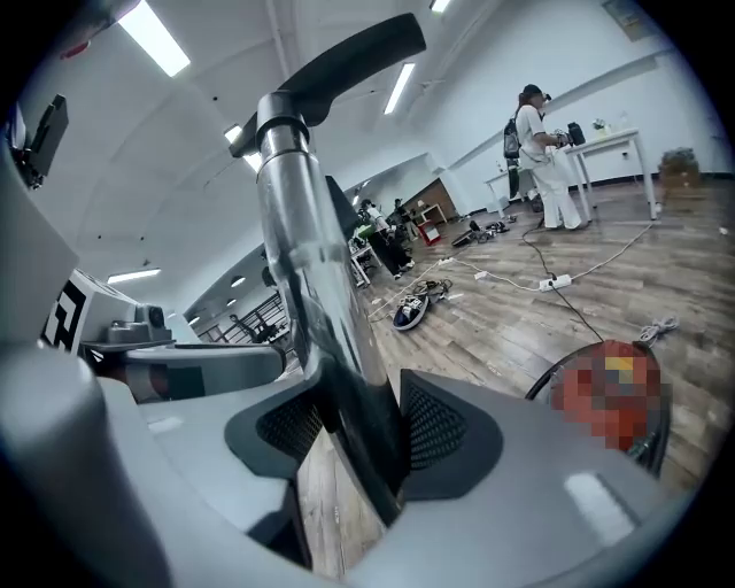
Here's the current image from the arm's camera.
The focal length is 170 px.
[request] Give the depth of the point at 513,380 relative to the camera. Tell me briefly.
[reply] The depth is 0.60 m.
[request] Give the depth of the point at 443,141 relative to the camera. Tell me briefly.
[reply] The depth is 3.34 m.
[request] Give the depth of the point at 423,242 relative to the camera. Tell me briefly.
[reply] The depth is 4.55 m.
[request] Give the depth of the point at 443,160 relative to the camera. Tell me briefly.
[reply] The depth is 3.77 m.
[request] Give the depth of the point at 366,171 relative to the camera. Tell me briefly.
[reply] The depth is 3.81 m.
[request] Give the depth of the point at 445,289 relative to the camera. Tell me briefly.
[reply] The depth is 1.72 m.
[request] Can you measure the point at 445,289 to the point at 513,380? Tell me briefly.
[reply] ~1.20 m
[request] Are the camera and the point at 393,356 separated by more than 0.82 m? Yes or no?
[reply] Yes
